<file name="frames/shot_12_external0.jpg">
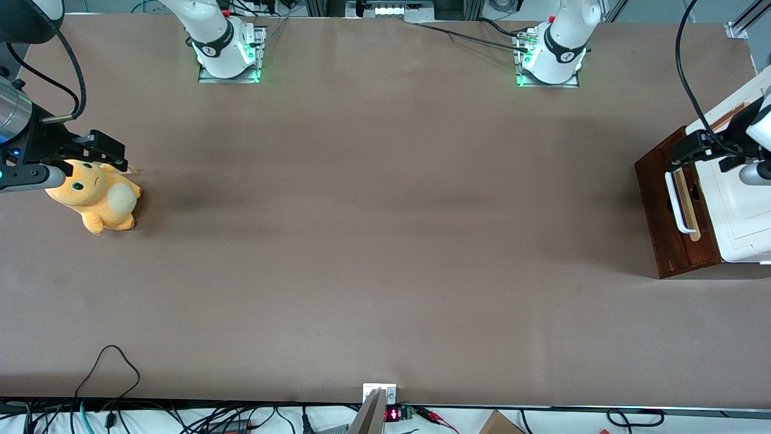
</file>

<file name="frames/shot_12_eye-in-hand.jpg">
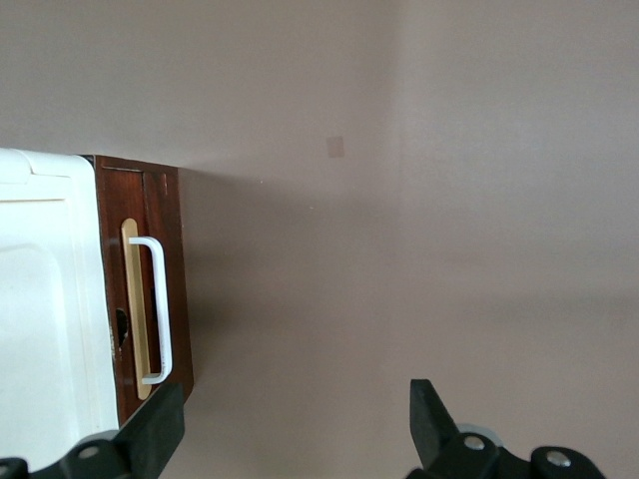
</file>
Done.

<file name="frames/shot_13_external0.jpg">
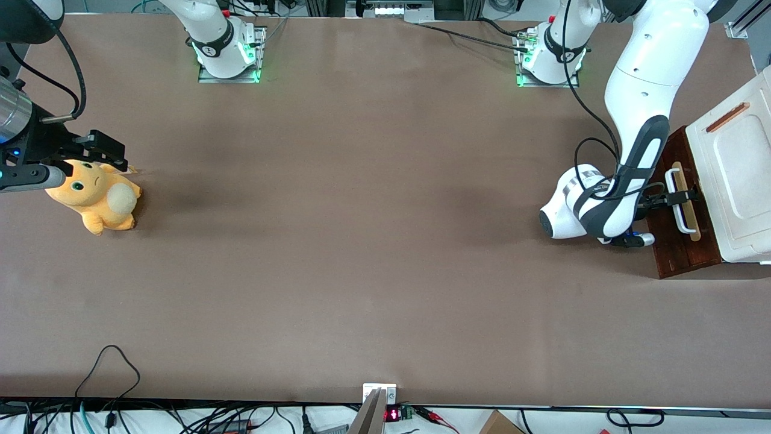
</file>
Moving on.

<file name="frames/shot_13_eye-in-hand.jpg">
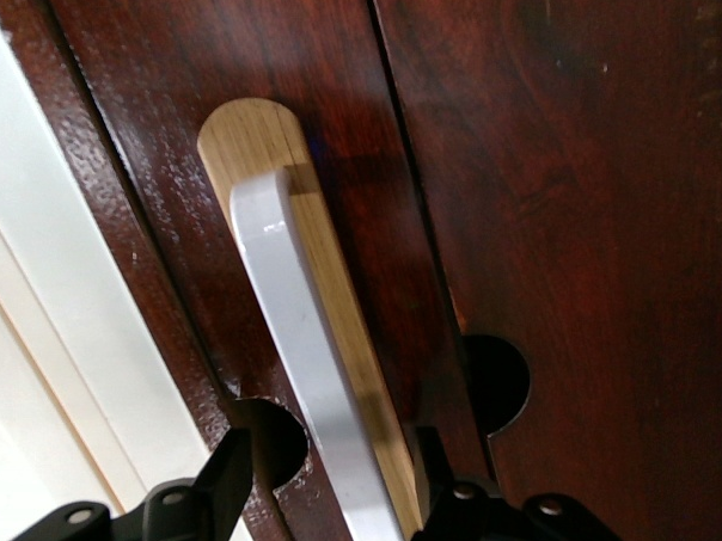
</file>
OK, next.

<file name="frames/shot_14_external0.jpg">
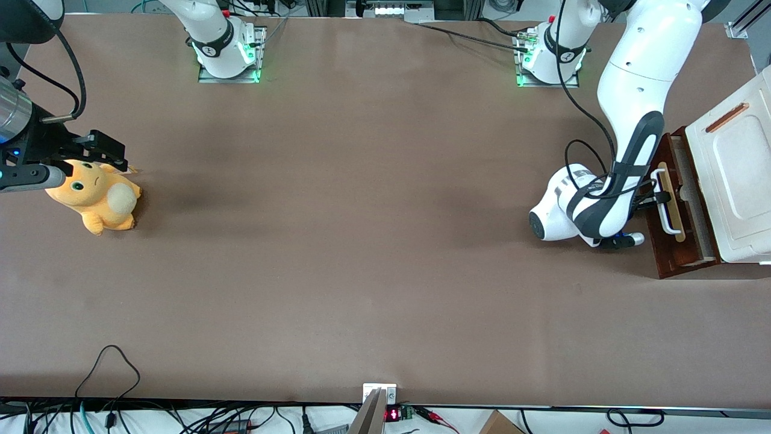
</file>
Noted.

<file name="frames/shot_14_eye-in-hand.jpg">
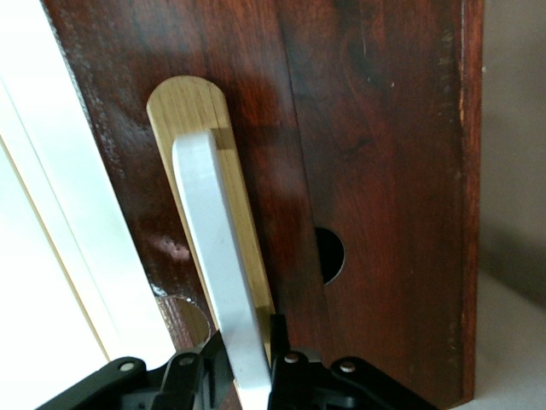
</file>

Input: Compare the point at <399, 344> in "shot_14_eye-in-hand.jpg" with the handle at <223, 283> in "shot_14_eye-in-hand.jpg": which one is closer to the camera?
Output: Going with the handle at <223, 283> in "shot_14_eye-in-hand.jpg".
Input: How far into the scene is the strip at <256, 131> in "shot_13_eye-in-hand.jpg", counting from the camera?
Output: The camera is 13.0 centimeters from the strip at <256, 131> in "shot_13_eye-in-hand.jpg".
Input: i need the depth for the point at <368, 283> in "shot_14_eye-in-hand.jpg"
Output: Its depth is about 21.6 centimeters.
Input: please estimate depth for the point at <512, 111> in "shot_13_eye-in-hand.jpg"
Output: Its depth is about 13.6 centimeters.
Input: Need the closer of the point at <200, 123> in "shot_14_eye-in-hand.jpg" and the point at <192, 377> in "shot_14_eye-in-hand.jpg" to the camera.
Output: The point at <192, 377> in "shot_14_eye-in-hand.jpg" is the nearer one.
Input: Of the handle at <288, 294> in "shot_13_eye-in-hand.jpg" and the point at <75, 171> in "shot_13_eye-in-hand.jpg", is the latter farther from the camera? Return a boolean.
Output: True
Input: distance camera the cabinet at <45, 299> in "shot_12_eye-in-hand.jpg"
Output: The depth is 29.6 centimeters.
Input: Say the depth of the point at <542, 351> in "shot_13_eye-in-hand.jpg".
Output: It's about 16.0 centimeters away.
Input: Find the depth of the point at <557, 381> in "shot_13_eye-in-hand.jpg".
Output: Close to 16.4 centimeters.
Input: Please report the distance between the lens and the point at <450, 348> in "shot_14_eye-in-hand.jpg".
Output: Around 24.7 centimeters.
